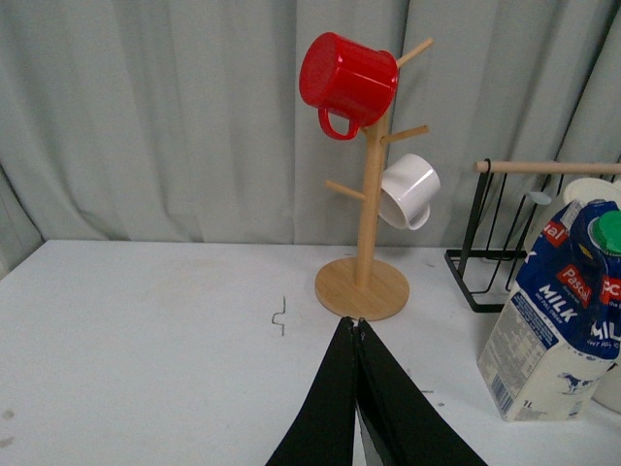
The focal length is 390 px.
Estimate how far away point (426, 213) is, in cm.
50.6
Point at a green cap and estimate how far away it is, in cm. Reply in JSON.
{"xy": [606, 228], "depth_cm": 27.3}
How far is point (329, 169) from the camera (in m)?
0.525
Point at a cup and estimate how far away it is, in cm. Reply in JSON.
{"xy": [347, 78], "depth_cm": 33.8}
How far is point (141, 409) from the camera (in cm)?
37.1
